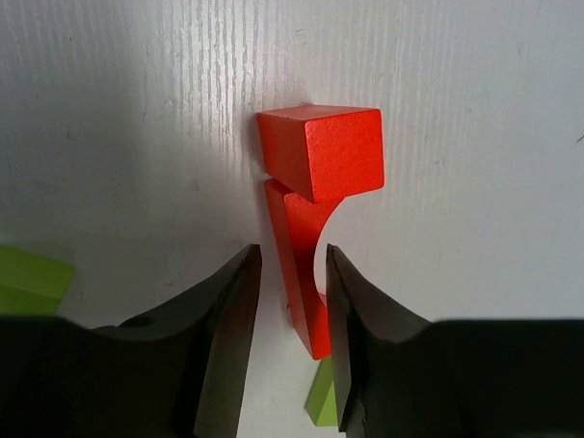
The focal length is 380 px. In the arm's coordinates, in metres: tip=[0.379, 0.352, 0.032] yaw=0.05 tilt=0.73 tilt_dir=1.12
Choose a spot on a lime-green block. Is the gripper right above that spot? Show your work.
Lime-green block: at (320, 406)
Spot straight below the gripper: (292, 254)
Gap right in the picture ≈ 0.018 m
Gap up in the picture ≈ -0.088 m
Picture right, in the arm's axes = (cos(yaw), sin(yaw)) = (cos(0.05), sin(0.05)) = (0.999, 0.050)
Picture up, in the arm's axes = (-sin(yaw), cos(yaw)) = (-0.050, 0.999)
Move = gap right * picture right + gap up * picture up = 0.018 * (0.999, 0.050) + (-0.088) * (-0.050, 0.999) = (0.022, -0.087) m
Goal = tip + move = (0.379, 0.352) + (0.022, -0.087) = (0.401, 0.265) m
Distance to move = sqrt(0.022^2 + (-0.087)^2) = 0.090 m
Lined up (within 0.02 m)? 0.090 >= 0.02, so no
